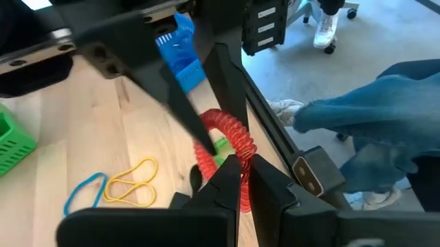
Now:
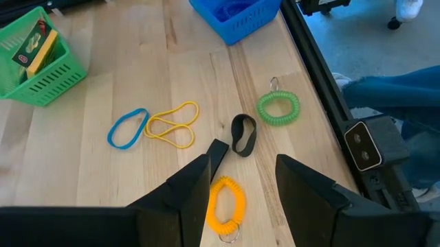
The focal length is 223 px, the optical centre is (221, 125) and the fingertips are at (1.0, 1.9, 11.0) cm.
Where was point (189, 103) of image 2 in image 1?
[147, 160]
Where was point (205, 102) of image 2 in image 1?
[163, 156]
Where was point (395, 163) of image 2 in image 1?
[335, 189]
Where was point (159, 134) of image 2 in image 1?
[120, 196]
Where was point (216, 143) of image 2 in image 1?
[178, 195]
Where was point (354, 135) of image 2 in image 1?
[299, 168]
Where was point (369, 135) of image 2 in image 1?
[309, 168]
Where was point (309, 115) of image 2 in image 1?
[261, 154]
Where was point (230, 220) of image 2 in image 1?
out of view
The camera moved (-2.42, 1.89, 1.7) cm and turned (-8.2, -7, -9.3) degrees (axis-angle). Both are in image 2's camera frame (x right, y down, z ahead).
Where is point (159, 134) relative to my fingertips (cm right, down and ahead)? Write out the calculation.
Match in image 1: (120, 196)
Lens distortion: small, but the point shifts too little to triangulate reliably
Estimated depth ≈ 30.2 cm
Right of the camera = (x - centre x) · depth / focal length = (159 - 221) · 30.2 / 223 = -8.4 cm
Down from the camera = (y - centre y) · depth / focal length = (134 - 125) · 30.2 / 223 = 1.2 cm
Offset = (right, down, depth) - fingertips = (-8.4, 1.2, 30.2) - (1.0, 1.9, 11.0) = (-9.4, -0.7, 19.2) cm
Between the fingers? no
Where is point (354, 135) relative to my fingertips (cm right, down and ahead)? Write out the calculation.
Match in image 1: (299, 168)
Lens distortion: small
With the camera's turn undone = (299, 168) rotated by (8.2, 7, 9.3) degrees = (323, 152)
Shift in x = 323 - 354 = -31 px
Pixels from centre = 323 - 221 = 102 px
Depth = (focal length · move right - pixels from centre · move ahead) / shift = (223 · (-2.42) - 102 · 1.7) / (-31) = (-539.66 - 173.4) / (-31) = -713.06 / (-31) = 23.0 cm
Right of the camera = (x - centre x) · depth / focal length = (354 - 221) · 23.0 / 223 = 13.7 cm
Down from the camera = (y - centre y) · depth / focal length = (135 - 125) · 23.0 / 223 = 1.0 cm
Offset = (right, down, depth) - fingertips = (13.7, 1.0, 23.0) - (1.0, 1.9, 11.0) = (12.7, -0.9, 12.0) cm
Between the fingers? no
